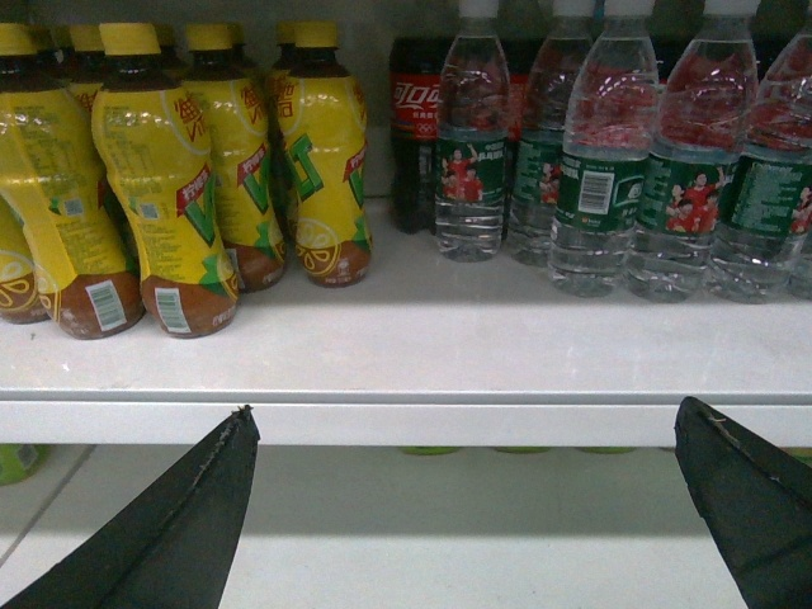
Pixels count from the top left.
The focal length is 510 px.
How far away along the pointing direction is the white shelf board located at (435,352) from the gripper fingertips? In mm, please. 228
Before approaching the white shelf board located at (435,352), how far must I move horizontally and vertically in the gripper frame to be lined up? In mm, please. 5 right, 140 down
